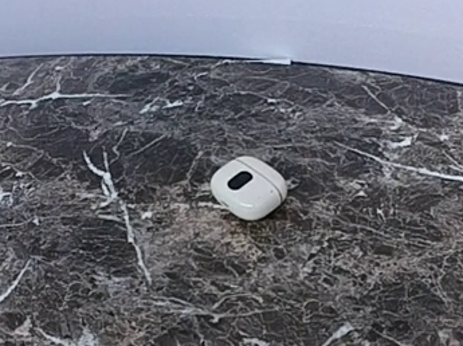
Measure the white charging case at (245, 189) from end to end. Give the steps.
True size ≈ 4.2 cm
Edge pixels: (229, 207), (269, 166)
Size in the image = √((269 − 229)² + (207 − 166)²) = 57 px
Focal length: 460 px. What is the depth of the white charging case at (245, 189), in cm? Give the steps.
Depth = focal length × true size ÷ size in the image = 460 × 4.2 ÷ 57 = 33.9 cm
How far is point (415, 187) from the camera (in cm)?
32.8
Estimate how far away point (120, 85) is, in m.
0.480
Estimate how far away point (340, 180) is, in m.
0.343
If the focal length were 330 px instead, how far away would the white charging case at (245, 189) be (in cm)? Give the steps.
Depth = focal length × true size ÷ size in the image = 330 × 4.2 ÷ 57 = 24.3 cm
